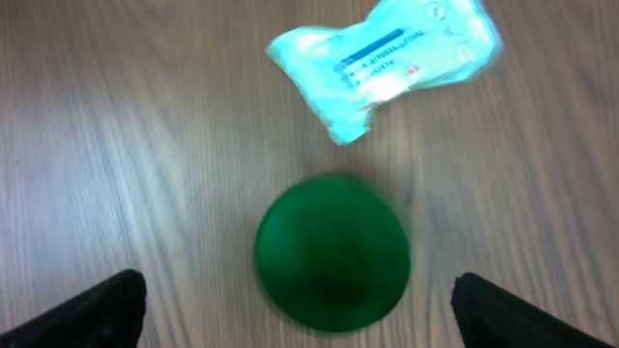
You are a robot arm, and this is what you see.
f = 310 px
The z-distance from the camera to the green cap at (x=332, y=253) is 12.7 centimeters.
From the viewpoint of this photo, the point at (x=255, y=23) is 21.9 centimeters away.
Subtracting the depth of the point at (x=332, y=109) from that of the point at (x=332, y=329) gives -6.4 centimeters.
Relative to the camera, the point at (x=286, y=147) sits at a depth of 21.7 centimeters.
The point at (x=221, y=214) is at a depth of 21.9 centimeters.
